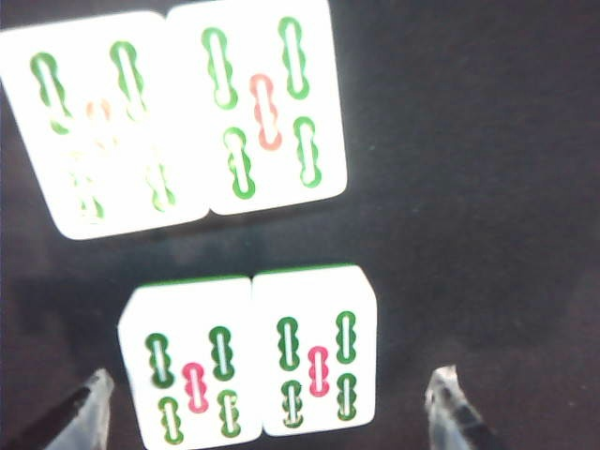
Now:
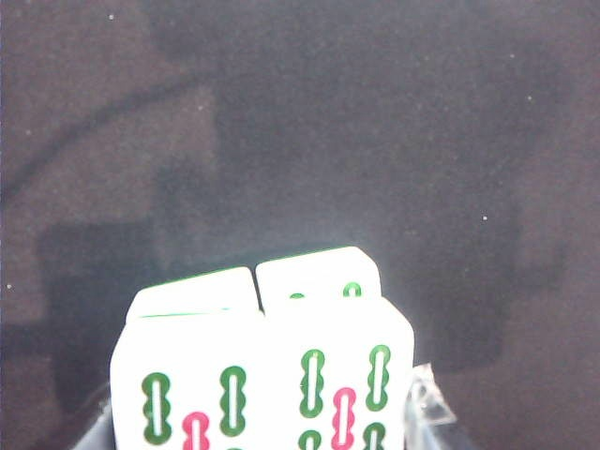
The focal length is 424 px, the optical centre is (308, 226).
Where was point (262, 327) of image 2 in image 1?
moved
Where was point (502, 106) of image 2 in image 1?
out of view
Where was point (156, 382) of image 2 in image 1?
moved
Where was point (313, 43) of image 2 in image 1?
out of view
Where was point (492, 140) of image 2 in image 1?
out of view
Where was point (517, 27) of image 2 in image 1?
out of view
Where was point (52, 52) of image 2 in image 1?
out of view
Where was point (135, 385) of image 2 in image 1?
moved
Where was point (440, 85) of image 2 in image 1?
out of view
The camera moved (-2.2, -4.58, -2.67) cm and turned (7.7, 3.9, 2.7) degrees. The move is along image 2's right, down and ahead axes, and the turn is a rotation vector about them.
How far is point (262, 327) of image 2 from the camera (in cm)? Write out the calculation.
Same point in image 1: it moved, so can't triangulate
Depth by eye ≈ 9.2 cm
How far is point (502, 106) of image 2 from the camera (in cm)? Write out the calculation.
Same point in image 1: out of view, so can't triangulate
Depth by eye ≈ 13.8 cm
